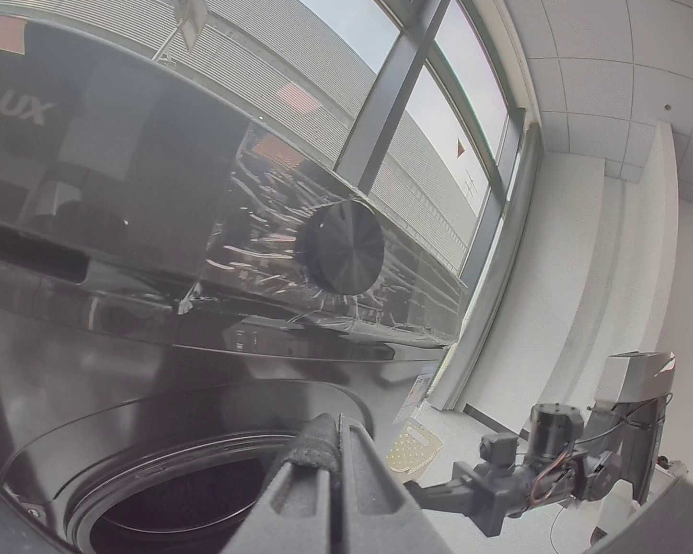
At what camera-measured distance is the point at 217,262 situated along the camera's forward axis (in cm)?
10.4

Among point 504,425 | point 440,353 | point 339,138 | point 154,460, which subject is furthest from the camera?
point 504,425

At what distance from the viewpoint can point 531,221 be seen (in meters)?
2.046

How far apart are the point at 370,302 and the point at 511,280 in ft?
7.941

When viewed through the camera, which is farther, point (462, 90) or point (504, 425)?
point (504, 425)

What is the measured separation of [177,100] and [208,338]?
0.116 m

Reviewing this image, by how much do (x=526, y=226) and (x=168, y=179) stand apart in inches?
106.52

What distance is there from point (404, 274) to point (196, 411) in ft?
0.640

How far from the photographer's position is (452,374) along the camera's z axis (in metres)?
1.978

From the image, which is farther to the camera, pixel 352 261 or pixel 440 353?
pixel 440 353

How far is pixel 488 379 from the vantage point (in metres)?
2.031

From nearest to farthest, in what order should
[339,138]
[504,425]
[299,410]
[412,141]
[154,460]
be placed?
[154,460] → [299,410] → [339,138] → [412,141] → [504,425]

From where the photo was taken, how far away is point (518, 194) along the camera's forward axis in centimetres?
196.9

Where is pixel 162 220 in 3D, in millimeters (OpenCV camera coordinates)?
(-75, -24, 85)

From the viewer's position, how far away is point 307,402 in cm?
19.3

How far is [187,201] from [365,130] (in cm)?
95.3

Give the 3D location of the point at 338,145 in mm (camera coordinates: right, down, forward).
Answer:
(-26, -514, 909)

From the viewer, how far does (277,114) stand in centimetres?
71.7

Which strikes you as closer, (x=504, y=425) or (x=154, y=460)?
(x=154, y=460)

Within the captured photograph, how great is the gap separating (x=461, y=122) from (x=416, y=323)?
5.600 ft

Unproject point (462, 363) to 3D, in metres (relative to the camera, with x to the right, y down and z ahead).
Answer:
(0.996, 0.725, 1.961)

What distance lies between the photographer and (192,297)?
0.336 ft

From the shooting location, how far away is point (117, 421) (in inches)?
3.66
